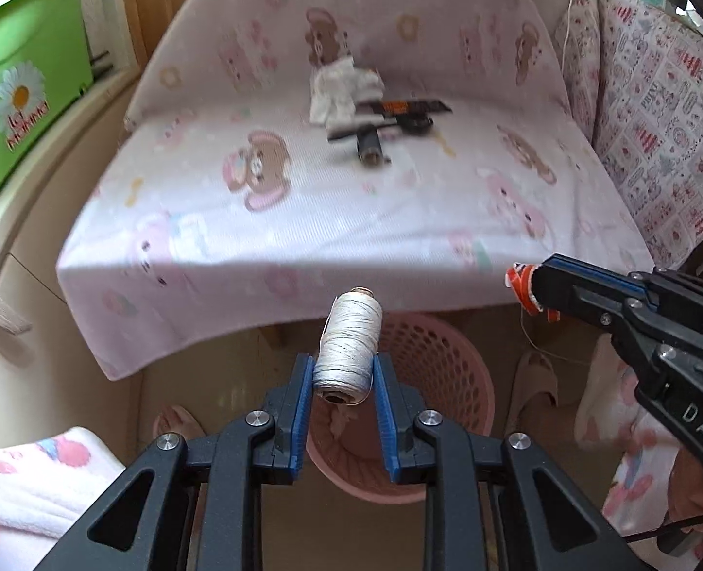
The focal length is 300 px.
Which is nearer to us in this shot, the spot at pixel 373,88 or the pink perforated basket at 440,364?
The spot at pixel 373,88 sits closer.

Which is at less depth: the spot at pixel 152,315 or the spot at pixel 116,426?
Closer: the spot at pixel 152,315

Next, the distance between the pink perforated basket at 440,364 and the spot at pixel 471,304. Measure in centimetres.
They're about 27 centimetres apart.

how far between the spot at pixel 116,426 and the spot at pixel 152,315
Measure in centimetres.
It's about 38 centimetres.

